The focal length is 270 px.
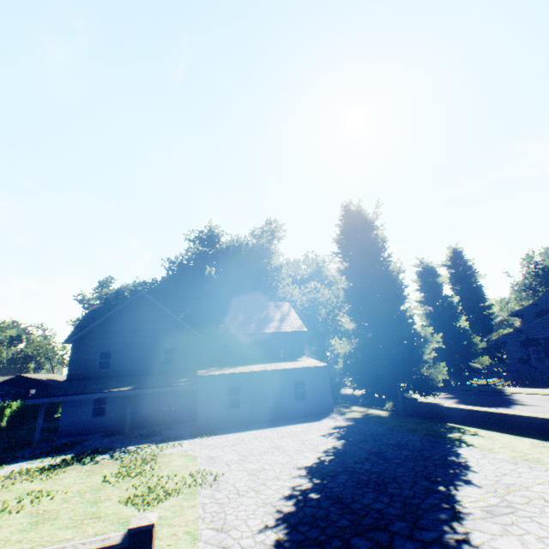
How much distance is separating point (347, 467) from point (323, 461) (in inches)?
41.4

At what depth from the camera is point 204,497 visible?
8164 millimetres

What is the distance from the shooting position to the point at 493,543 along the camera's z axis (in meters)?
5.07

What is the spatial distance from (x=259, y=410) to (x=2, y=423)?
84.3 ft

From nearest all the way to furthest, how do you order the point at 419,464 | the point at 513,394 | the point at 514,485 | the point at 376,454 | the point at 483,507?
the point at 483,507
the point at 514,485
the point at 419,464
the point at 376,454
the point at 513,394

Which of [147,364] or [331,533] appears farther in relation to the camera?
[147,364]

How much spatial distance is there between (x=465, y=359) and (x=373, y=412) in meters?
17.8

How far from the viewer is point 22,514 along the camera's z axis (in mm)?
8031

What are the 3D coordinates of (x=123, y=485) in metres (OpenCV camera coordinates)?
(-5.33, 7.41, 9.66)

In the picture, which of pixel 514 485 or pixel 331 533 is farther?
pixel 514 485

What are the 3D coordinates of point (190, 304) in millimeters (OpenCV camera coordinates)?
(-9484, 3322, 30812)

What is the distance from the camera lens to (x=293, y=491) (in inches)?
316

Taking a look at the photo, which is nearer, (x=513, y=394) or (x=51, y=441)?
(x=51, y=441)

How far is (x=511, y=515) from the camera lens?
5906 mm

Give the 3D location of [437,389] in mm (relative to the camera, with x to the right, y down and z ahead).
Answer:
(17146, 12079, 28953)

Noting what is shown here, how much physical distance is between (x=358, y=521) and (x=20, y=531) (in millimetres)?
8547

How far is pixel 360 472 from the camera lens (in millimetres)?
9055

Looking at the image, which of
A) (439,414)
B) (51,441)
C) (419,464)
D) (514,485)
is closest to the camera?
(514,485)

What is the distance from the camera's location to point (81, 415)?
21.2 metres

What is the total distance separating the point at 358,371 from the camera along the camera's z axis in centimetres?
1836

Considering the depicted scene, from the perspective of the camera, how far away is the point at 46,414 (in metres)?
33.8

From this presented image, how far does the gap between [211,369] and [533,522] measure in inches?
754

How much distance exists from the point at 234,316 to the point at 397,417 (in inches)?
690
